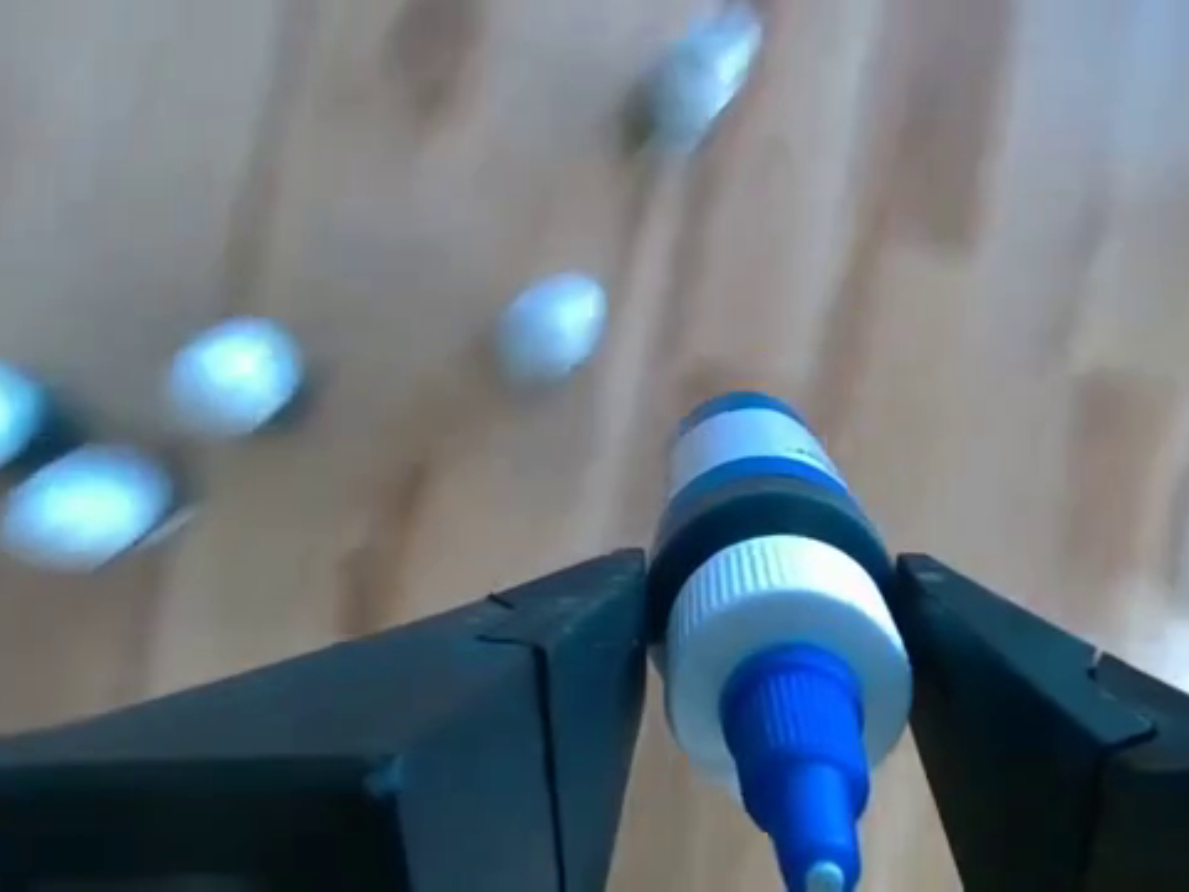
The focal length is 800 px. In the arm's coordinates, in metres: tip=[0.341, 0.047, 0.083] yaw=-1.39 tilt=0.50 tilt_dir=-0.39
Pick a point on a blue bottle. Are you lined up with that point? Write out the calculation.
Blue bottle: pixel (751, 533)
Spot straight below the gripper: (782, 584)
Offset right in the image ≈ -0.009 m
Offset up in the image ≈ 0.008 m
Image right, in the arm's axes = (cos(yaw), sin(yaw)) = (cos(-1.39), sin(-1.39)) = (0.180, -0.984)
Image up, in the arm's axes = (-sin(yaw), cos(yaw)) = (0.984, 0.180)
Move = offset right · image right + offset up · image up = -0.009 · (0.180, -0.984) + 0.008 · (0.984, 0.180) = (0.006, 0.010) m
Target = tip + move = (0.341, 0.047) + (0.006, 0.010) = (0.347, 0.057) m
Distance to move = √(0.006² + 0.010²) = 0.012 m
Lined up (within 0.02 m)? 0.012 < 0.02, so yes
